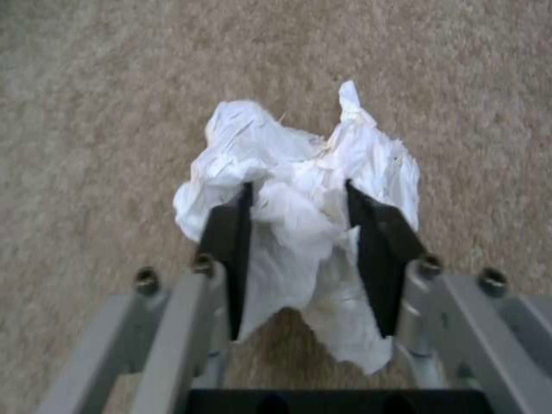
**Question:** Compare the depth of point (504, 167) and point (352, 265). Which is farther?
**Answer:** Point (504, 167).

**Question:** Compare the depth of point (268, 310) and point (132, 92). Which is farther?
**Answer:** Point (132, 92).

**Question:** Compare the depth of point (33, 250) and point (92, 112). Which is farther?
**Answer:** Point (92, 112).

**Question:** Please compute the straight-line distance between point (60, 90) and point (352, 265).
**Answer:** 16.7 cm.

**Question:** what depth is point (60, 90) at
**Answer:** 15.2 cm.

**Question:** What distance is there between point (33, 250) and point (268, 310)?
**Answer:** 11.3 cm.

